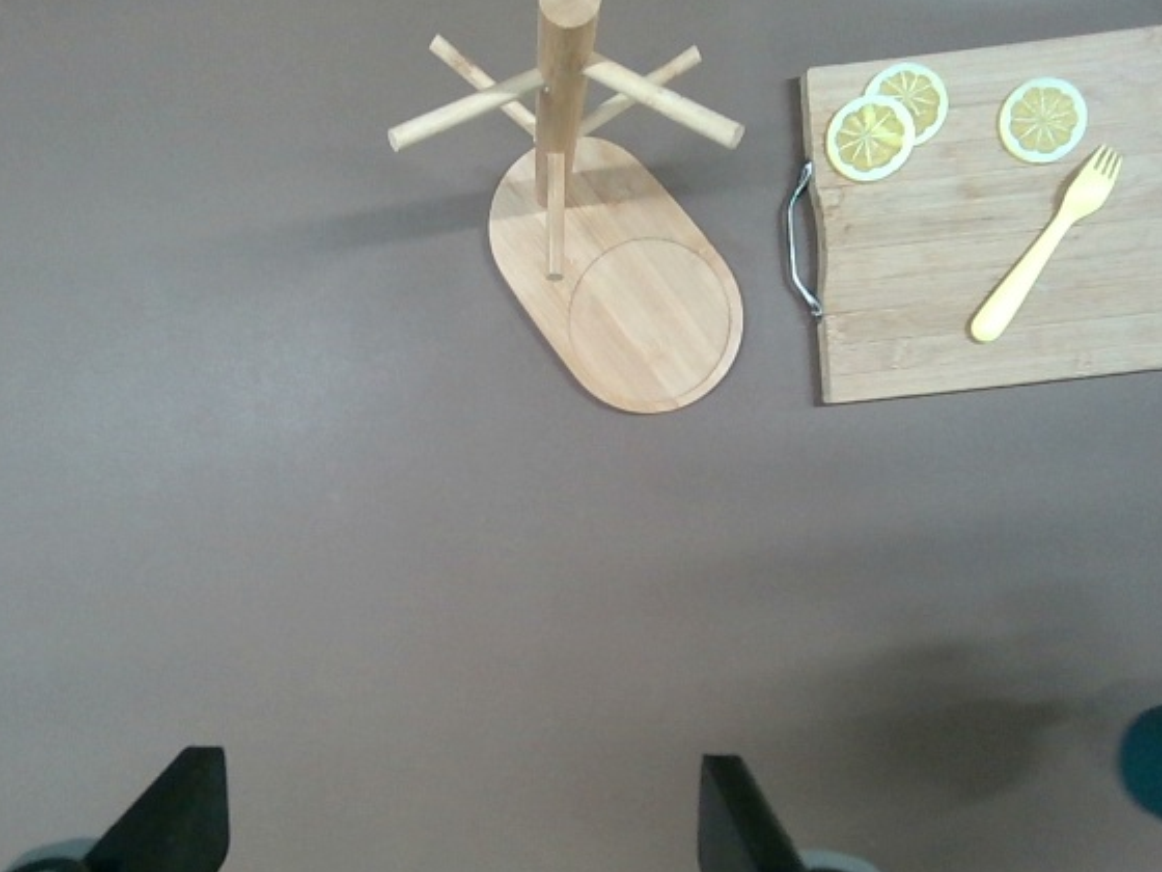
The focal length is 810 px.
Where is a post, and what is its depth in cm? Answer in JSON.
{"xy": [565, 38], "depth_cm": 31.8}
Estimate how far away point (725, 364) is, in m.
0.60
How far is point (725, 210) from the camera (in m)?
0.60
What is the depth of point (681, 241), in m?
0.59
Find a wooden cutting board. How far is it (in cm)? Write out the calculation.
Pixel: (916, 246)
Edge pixels: (981, 51), (1013, 383)
Size in pixels = √((1013 - 981)² + (383 - 51)²) = 334 px
Physical size ≈ 23.7 cm
Distance from the camera = focal length · physical size / size in pixels = 810 · 23.7 / 334 = 57.5 cm
